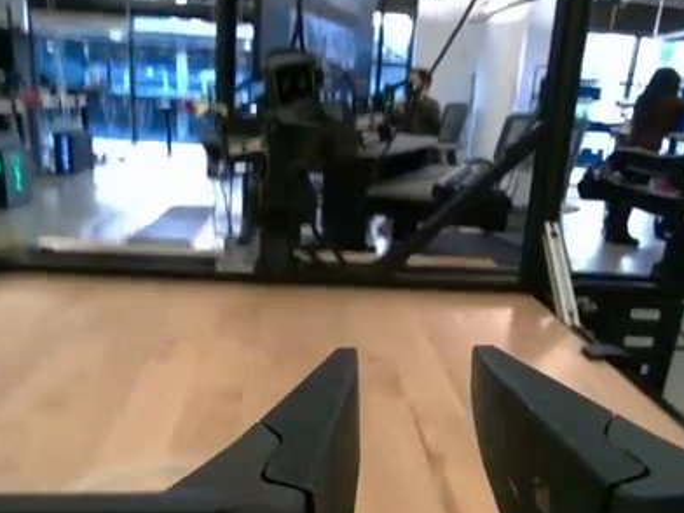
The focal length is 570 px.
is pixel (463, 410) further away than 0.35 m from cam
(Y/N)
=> Y
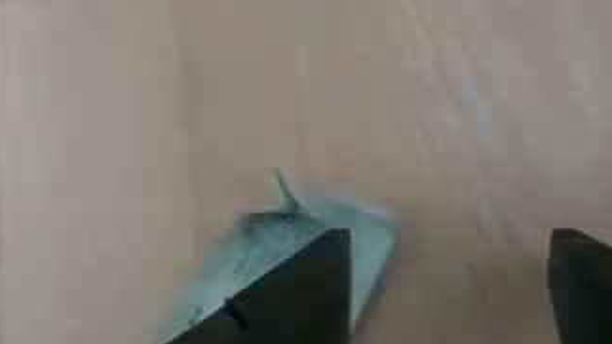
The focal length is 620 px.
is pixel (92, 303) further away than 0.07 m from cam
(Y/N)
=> Y
